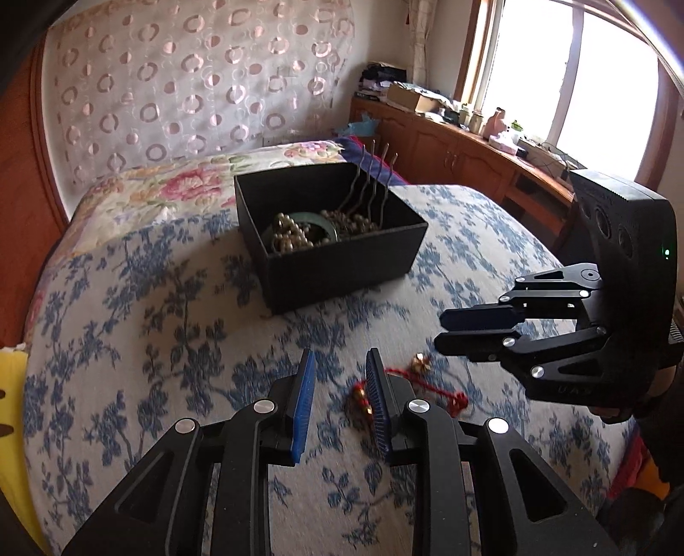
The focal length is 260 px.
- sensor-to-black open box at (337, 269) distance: 0.18 m
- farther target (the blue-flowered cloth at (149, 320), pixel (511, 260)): pixel (511, 260)
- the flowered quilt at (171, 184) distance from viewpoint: 0.88 m
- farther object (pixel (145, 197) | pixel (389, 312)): pixel (145, 197)
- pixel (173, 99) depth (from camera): 1.15 m
